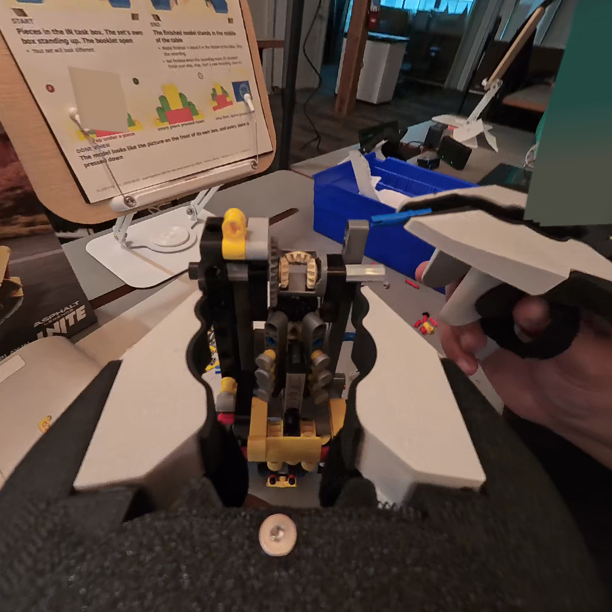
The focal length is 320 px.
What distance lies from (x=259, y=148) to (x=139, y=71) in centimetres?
17.6

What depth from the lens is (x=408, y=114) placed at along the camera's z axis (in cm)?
447.6

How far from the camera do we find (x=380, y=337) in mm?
101

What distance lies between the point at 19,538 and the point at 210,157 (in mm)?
447

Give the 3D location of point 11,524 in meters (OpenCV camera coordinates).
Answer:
(-0.051, 0.038, 0.050)

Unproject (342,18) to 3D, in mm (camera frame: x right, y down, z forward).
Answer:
(545, -4452, 5095)

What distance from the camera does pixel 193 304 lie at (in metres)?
0.113

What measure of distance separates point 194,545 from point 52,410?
319mm

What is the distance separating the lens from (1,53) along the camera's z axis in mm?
261

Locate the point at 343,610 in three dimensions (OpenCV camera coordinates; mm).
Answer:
(5, 41, 41)

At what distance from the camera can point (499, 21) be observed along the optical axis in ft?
16.485

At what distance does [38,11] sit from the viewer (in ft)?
0.899

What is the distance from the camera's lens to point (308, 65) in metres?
5.036

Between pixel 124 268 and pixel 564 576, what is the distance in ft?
1.721

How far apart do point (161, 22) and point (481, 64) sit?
494.7 centimetres

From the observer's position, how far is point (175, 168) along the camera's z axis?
0.384m

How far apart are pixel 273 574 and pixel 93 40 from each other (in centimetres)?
45.1

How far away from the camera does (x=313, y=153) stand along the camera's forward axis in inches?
121.35
